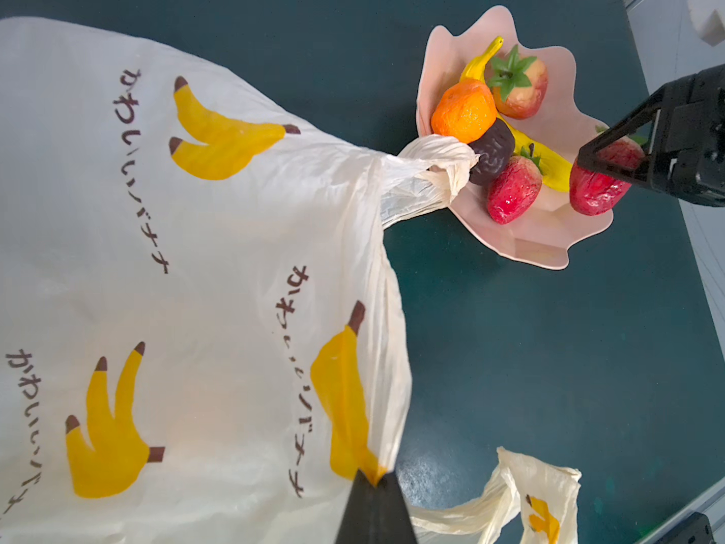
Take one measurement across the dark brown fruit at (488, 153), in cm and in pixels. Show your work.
Real size ~ 3.8 cm
Edge pixels: (476, 140), (503, 169)
Size in the image = sqrt((503 - 476)**2 + (169 - 140)**2) = 40 px
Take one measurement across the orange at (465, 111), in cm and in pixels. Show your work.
Real size ~ 5.3 cm
Edge pixels: (442, 98), (491, 125)
Size in the image = sqrt((491 - 442)**2 + (125 - 98)**2) = 56 px
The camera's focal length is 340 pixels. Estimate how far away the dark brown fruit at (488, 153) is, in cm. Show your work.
Depth = focal length * real size / size in the image = 340 * 3.8 / 40 = 32.3 cm
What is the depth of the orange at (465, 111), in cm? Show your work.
Depth = focal length * real size / size in the image = 340 * 5.3 / 56 = 32.2 cm
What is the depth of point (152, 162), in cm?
13.2
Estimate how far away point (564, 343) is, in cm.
41.4
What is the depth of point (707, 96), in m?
0.21
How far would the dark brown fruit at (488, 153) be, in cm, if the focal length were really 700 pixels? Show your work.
Depth = focal length * real size / size in the image = 700 * 3.8 / 40 = 66.5 cm
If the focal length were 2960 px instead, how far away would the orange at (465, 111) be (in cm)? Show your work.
Depth = focal length * real size / size in the image = 2960 * 5.3 / 56 = 280.1 cm
